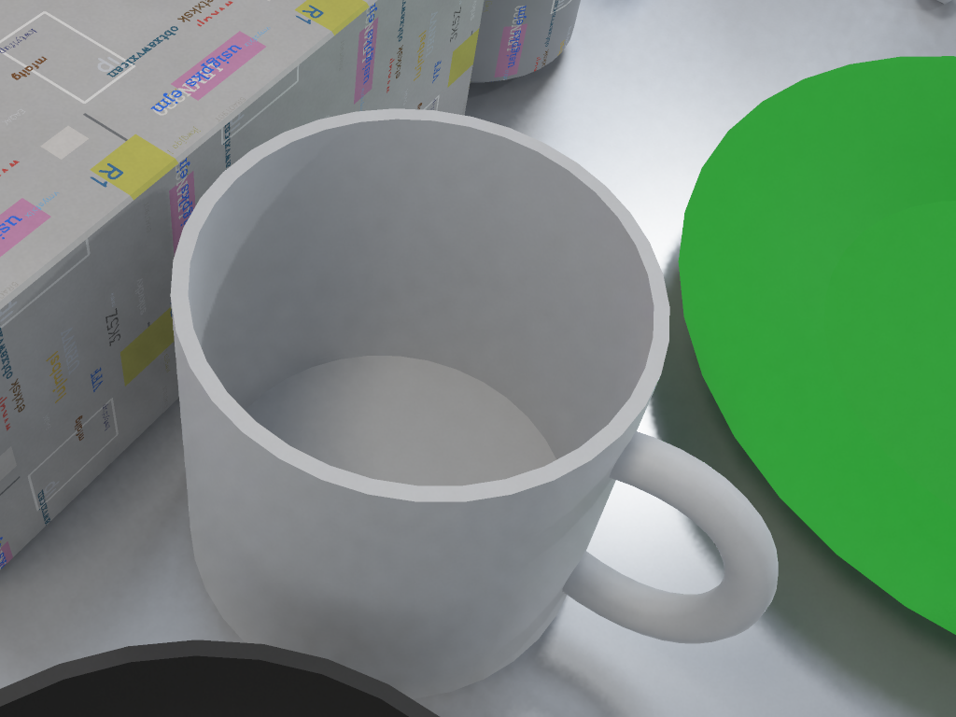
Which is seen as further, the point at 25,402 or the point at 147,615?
the point at 147,615

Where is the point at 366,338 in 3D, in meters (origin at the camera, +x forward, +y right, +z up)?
(0.323, -0.027, 0.005)

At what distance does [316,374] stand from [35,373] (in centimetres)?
8.2

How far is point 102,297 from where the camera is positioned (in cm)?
26.3

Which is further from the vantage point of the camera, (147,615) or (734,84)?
(734,84)

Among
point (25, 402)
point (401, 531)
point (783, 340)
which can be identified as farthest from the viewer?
point (783, 340)

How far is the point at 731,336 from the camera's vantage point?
33.2 centimetres

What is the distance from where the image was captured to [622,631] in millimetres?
299

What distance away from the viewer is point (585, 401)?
293mm

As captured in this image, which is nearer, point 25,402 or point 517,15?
point 25,402

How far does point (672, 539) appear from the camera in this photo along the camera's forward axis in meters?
0.32

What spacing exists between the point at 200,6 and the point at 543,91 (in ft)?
0.45

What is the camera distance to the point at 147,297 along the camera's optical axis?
27.9 centimetres

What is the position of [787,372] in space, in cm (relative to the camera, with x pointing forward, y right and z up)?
(33.6, 7.8, -0.3)

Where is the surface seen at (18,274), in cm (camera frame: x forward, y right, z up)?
(23.9, -8.3, 1.5)

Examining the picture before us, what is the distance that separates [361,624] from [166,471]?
78 mm

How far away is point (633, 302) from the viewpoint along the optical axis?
0.848 feet

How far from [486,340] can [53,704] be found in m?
0.13

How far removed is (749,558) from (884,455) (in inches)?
4.23

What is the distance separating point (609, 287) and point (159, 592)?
118 mm

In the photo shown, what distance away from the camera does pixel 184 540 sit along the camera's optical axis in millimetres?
298

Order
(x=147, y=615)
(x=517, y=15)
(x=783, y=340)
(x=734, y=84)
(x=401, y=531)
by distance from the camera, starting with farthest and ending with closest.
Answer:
1. (x=734, y=84)
2. (x=517, y=15)
3. (x=783, y=340)
4. (x=147, y=615)
5. (x=401, y=531)

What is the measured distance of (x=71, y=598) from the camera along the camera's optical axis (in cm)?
28.6
